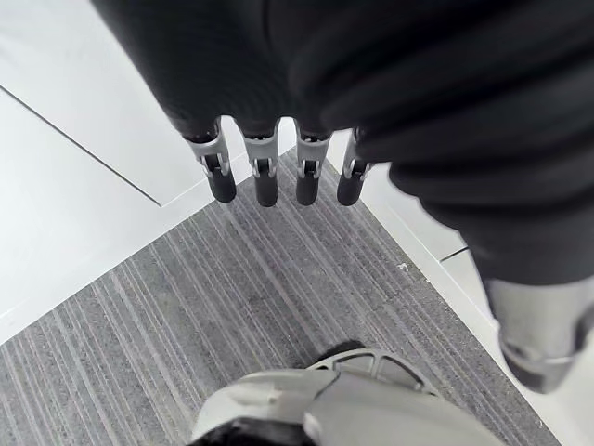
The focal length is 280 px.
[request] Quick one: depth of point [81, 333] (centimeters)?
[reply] Somewhere near 65.2 cm.
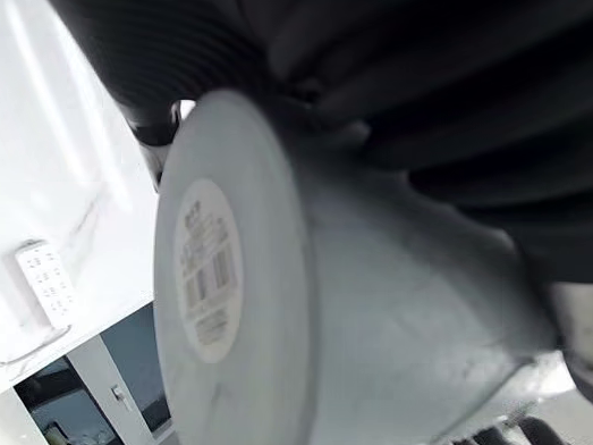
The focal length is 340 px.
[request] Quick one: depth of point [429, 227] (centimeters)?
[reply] Somewhere near 6.3 cm.
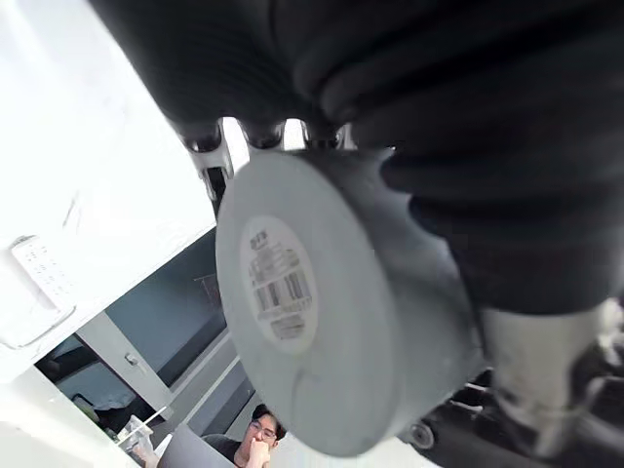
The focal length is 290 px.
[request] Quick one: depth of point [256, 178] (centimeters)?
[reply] Somewhere near 9.5 cm.
